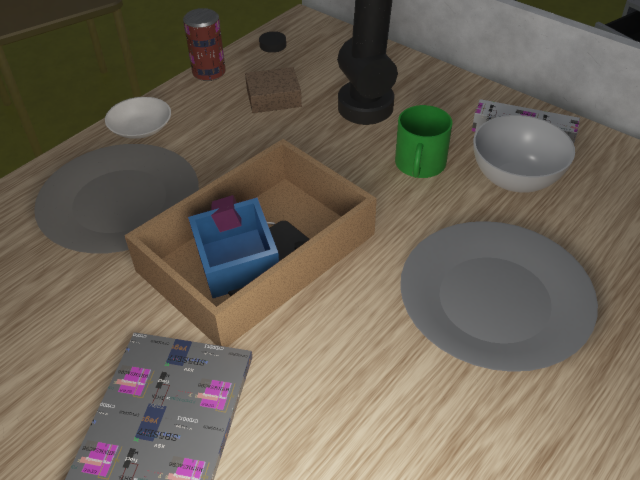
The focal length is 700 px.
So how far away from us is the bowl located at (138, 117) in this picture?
About 127.8 centimetres.
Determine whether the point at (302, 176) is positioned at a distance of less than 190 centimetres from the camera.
Yes
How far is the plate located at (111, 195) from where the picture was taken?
113.2 centimetres.
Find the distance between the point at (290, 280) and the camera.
Close to 95.8 centimetres.
